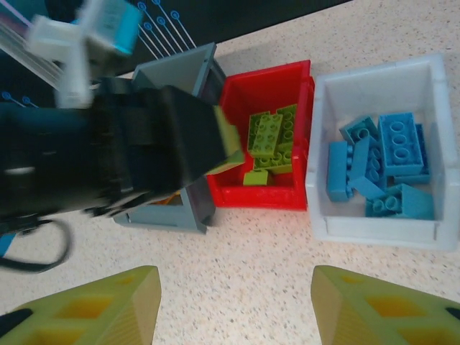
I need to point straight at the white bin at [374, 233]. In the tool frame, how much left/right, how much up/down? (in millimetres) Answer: 132 millimetres to the right; 92 millimetres down.
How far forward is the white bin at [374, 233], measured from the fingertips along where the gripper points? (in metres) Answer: Approximately 0.143 metres.
